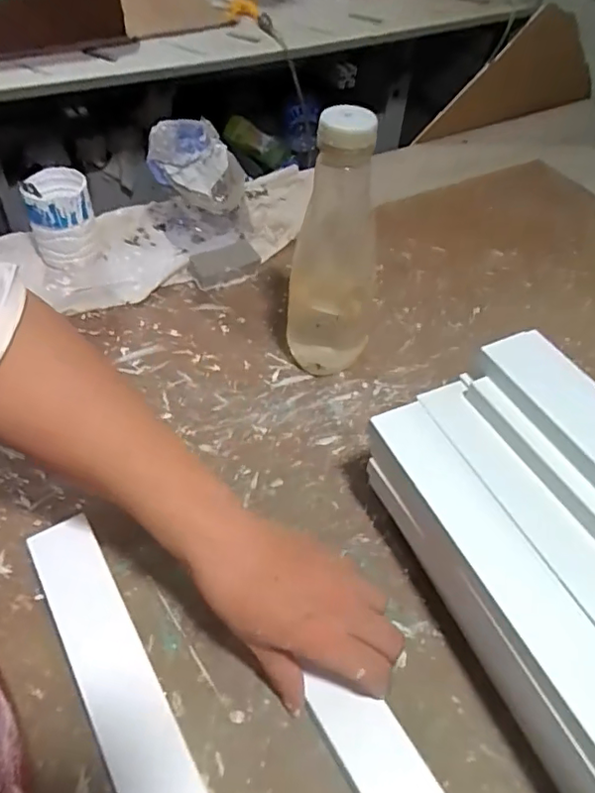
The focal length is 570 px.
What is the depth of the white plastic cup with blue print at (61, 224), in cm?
61.1
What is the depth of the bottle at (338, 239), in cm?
46.3
